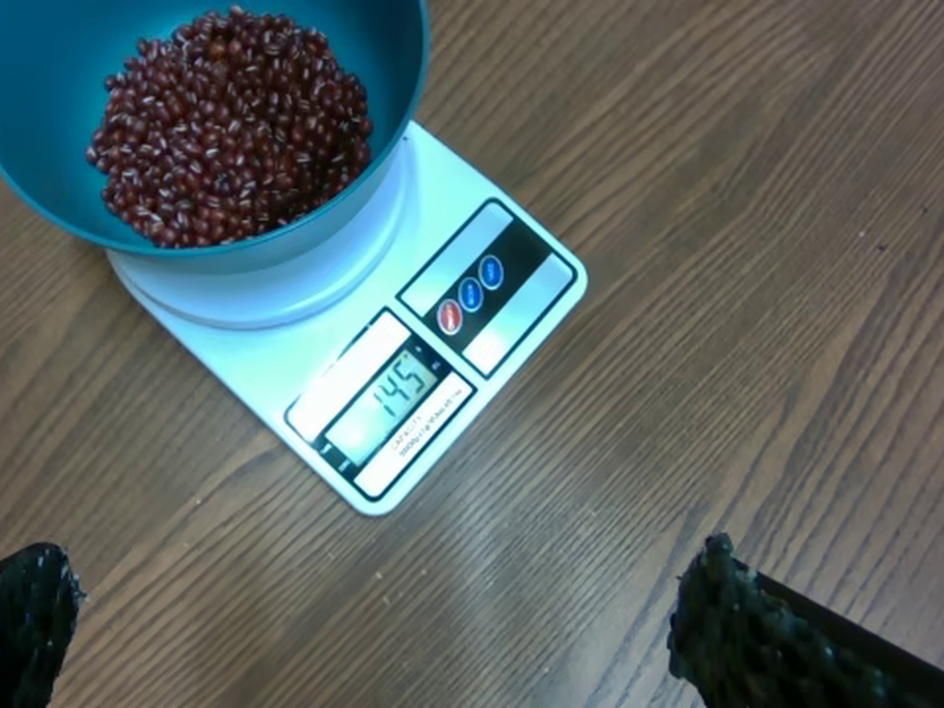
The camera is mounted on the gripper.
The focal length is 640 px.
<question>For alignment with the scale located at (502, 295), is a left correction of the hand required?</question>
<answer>No</answer>
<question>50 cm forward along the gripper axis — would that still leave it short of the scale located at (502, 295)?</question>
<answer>No</answer>
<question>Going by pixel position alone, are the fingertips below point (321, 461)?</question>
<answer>Yes</answer>
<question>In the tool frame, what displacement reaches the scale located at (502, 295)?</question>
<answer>Right: 5.2 cm / down: 3.1 cm / forward: 20.2 cm</answer>
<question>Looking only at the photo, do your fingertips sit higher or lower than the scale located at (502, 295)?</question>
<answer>Lower</answer>
